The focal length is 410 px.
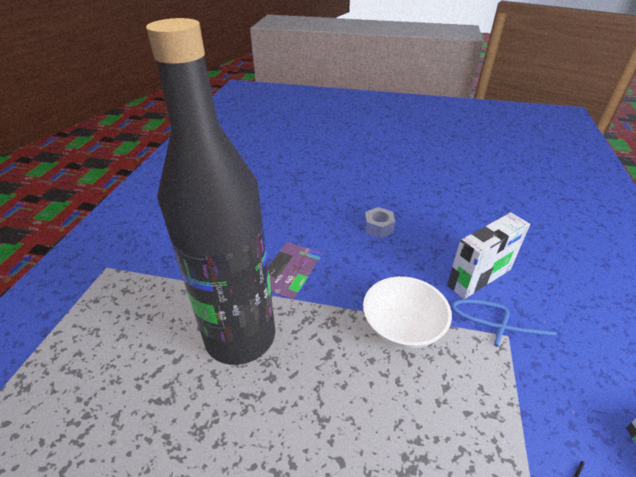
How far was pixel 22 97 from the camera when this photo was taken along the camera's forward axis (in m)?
2.23

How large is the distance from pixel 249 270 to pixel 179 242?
0.199 feet

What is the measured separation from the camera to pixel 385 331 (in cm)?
43.3

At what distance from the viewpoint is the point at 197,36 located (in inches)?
9.41

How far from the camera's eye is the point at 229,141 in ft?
0.95

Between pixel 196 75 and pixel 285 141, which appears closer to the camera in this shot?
pixel 196 75

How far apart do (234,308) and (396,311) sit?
190 millimetres

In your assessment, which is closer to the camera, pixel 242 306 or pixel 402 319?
pixel 242 306

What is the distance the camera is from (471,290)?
47.0cm

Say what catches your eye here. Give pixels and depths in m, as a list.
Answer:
- bowl (407,312): 0.453 m
- nut (377,226): 0.547 m
- card (292,269): 0.511 m

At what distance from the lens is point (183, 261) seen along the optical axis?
0.32 meters

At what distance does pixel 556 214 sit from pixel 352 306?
353 mm

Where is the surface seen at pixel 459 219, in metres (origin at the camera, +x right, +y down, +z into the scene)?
(0.203, -0.028, 0.588)

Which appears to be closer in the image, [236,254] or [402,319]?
[236,254]

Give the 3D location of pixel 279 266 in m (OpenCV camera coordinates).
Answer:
(-0.049, 0.036, 0.515)

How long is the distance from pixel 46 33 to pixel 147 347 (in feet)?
8.33

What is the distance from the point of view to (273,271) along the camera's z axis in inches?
20.02

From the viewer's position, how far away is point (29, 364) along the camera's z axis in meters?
0.41
